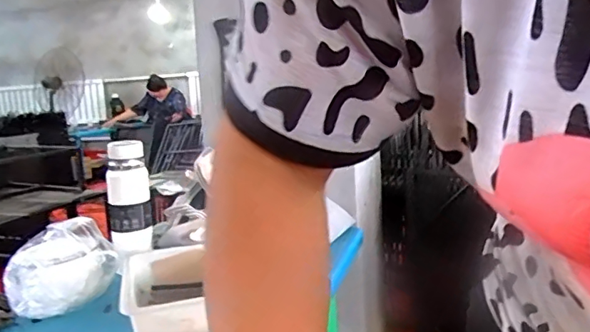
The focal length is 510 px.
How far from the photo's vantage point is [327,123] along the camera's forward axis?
256 millimetres

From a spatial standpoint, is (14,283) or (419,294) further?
(419,294)

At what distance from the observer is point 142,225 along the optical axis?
1.079 m

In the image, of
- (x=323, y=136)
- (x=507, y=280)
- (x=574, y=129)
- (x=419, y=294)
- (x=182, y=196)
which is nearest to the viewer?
(x=574, y=129)

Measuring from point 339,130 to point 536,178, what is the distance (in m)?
0.098

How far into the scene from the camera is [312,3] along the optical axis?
227mm

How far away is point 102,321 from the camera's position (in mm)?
885

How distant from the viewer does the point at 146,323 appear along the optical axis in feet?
2.476

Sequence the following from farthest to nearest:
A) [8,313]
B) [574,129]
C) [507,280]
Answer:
[8,313] → [507,280] → [574,129]

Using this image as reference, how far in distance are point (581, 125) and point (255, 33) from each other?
0.504 ft

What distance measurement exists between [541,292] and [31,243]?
0.955m

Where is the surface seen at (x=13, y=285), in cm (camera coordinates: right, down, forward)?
(-49.0, 20.8, 91.6)

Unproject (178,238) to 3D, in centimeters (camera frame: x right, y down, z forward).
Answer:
(-24.3, 15.1, 108.5)

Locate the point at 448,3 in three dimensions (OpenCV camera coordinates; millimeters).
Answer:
(62, -66, 202)

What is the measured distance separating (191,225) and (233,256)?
859 mm

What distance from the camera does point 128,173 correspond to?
1058mm

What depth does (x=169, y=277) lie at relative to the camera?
39.00 inches

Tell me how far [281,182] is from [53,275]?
0.771 m

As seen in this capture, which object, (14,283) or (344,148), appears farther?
(14,283)

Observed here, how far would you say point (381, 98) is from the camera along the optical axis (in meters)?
0.242

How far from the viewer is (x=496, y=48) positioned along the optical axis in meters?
0.188

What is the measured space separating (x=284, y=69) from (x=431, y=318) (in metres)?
1.454

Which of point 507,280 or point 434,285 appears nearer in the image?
point 507,280
